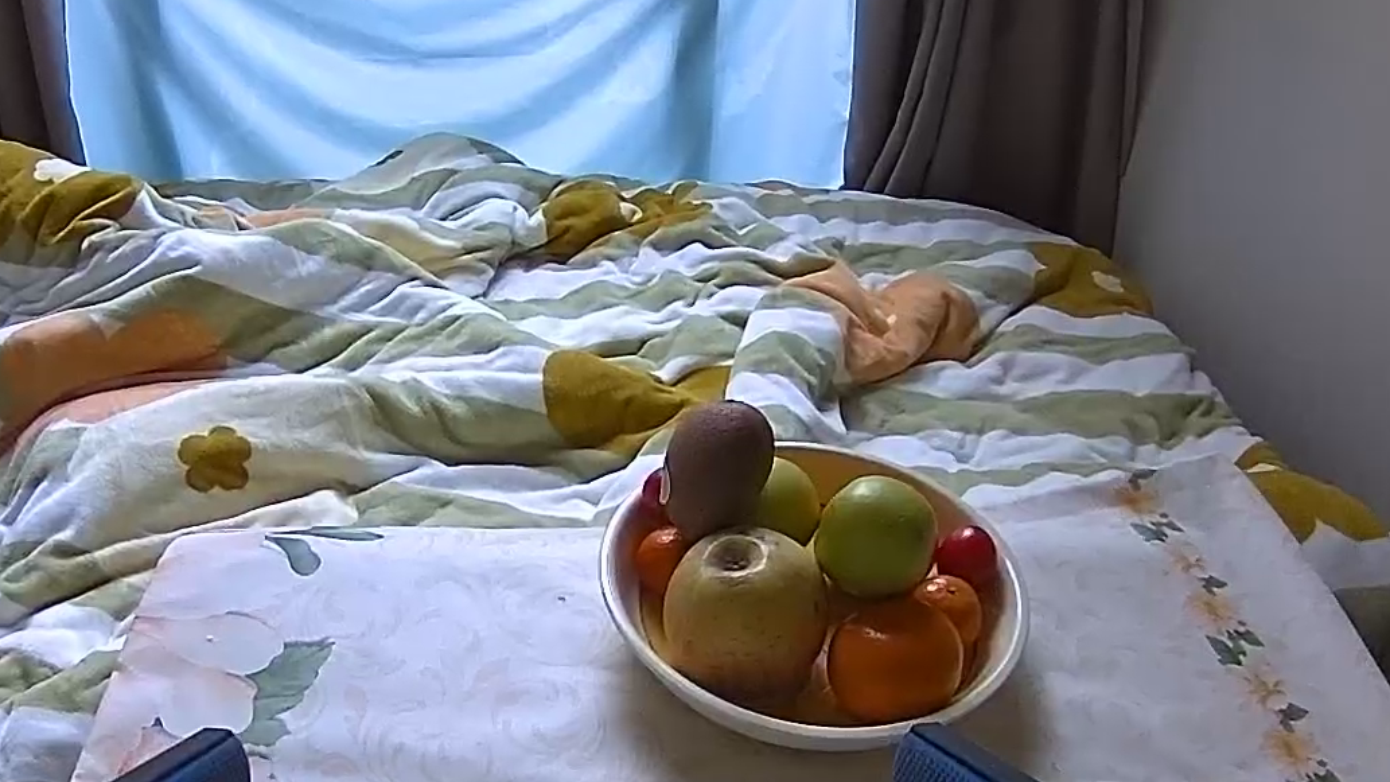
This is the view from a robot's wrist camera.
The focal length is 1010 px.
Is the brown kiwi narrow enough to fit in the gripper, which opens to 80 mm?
Yes.

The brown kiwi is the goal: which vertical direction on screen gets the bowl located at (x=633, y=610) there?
Up.

